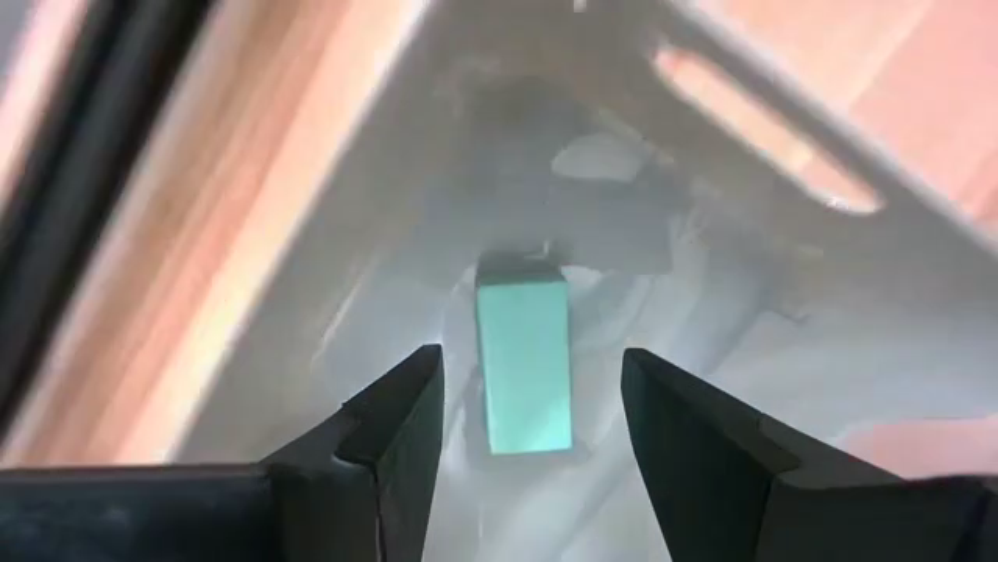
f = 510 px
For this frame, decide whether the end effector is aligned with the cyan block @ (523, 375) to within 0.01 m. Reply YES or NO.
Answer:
NO
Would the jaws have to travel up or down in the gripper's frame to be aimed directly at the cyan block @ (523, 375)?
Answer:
down
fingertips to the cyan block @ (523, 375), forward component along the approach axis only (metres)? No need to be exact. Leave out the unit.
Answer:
0.05
